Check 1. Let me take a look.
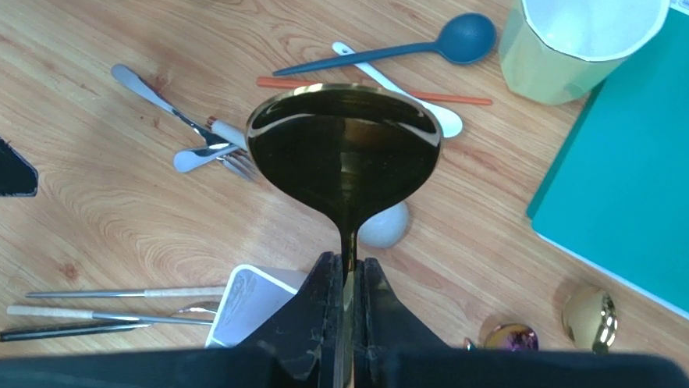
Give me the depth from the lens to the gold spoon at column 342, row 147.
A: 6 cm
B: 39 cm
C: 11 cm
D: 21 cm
C
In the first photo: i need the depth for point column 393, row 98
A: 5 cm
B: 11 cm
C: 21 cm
B
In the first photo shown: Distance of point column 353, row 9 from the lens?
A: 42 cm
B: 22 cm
A
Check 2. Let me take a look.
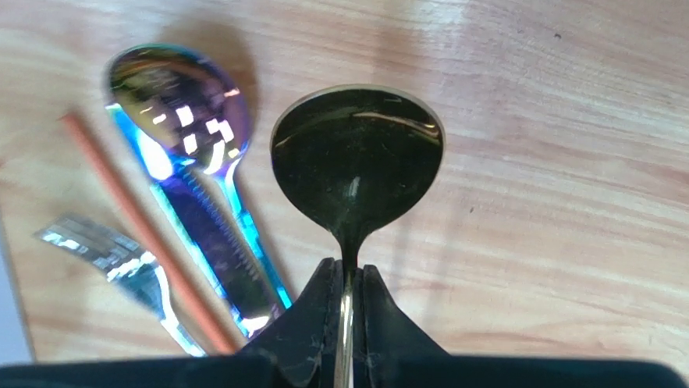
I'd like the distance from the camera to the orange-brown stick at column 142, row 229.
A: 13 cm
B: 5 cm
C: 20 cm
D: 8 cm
C
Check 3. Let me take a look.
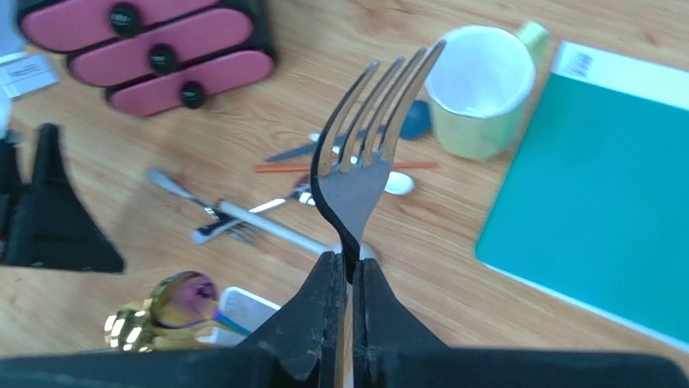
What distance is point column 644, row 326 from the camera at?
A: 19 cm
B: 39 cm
B
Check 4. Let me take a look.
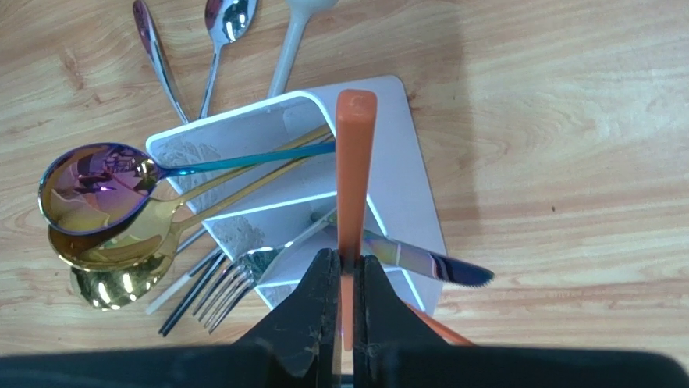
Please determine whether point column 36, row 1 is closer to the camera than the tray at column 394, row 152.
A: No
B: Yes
A
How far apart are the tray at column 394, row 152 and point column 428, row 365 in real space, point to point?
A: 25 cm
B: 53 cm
A
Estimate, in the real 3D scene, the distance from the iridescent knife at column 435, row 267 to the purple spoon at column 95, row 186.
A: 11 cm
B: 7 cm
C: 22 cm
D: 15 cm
D
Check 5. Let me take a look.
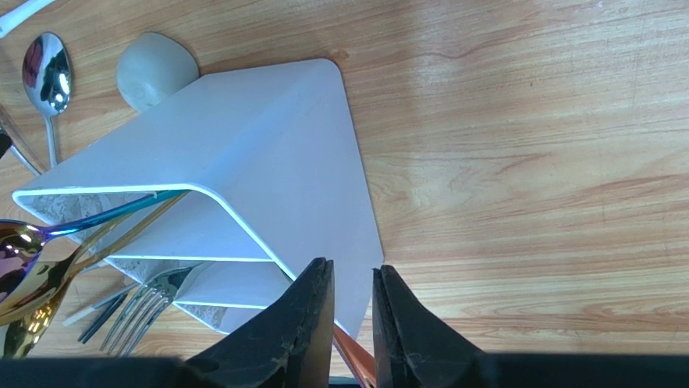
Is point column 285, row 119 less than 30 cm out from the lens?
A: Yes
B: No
A
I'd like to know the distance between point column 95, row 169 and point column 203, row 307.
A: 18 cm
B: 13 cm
B
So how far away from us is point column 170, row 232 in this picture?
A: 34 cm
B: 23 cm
B
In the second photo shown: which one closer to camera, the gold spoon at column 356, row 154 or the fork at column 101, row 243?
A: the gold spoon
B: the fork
A
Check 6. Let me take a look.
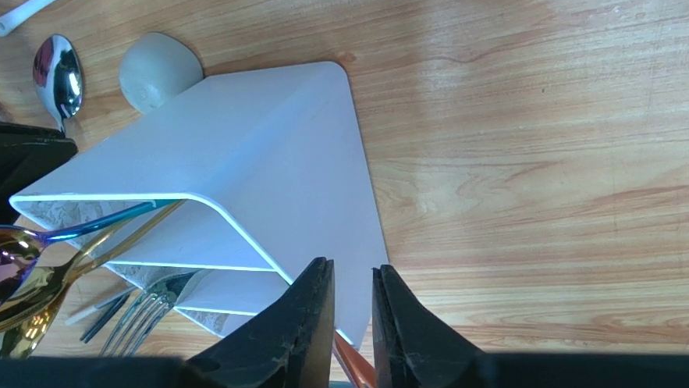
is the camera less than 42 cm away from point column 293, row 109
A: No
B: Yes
B
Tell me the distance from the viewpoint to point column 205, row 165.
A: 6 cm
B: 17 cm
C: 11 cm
B
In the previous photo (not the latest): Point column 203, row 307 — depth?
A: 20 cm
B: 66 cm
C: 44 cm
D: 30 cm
D
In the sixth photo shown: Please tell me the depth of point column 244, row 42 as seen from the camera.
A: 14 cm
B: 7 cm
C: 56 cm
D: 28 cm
D
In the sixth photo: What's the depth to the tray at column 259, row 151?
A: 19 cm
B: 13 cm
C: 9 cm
A
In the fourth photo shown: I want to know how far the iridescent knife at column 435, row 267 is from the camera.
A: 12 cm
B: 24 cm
B
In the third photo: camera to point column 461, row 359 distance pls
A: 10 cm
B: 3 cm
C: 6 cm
B
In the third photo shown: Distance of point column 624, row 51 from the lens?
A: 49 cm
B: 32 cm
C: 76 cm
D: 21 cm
A
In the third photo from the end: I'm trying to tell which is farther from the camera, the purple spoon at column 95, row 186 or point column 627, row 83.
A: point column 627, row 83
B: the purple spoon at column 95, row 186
A
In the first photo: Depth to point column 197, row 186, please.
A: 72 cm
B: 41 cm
B
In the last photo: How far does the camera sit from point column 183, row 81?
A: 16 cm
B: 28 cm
B
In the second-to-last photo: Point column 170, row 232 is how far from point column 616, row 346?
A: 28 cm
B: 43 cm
A
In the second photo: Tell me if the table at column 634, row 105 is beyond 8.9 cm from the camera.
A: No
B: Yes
B
